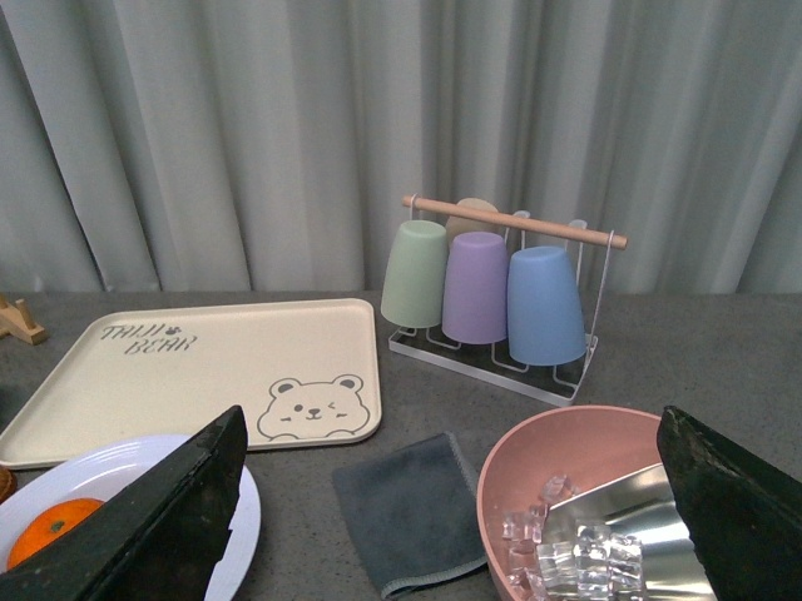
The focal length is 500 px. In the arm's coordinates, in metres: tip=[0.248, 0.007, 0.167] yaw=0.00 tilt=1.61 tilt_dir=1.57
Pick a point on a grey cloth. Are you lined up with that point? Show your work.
Grey cloth: pixel (407, 501)
Going straight down, the gripper lands: below the picture
Offset right in the picture ≈ -0.011 m
Offset up in the picture ≈ 0.221 m
Picture right, in the arm's axes = (cos(yaw), sin(yaw)) = (cos(0.00), sin(0.00)) = (1.000, 0.000)
Picture up, in the arm's axes = (-sin(yaw), cos(yaw)) = (0.000, 1.000)
Move = offset right × picture right + offset up × picture up = -0.011 × (1.000, 0.000) + 0.221 × (0.000, 1.000) = (-0.011, 0.221) m
Goal = tip + move = (0.248, 0.007) + (-0.011, 0.221) = (0.237, 0.228) m
Length of the move = √((-0.011)² + 0.221²) = 0.221 m
Lined up (within 0.02 m)? 0.221 ≥ 0.02, so no
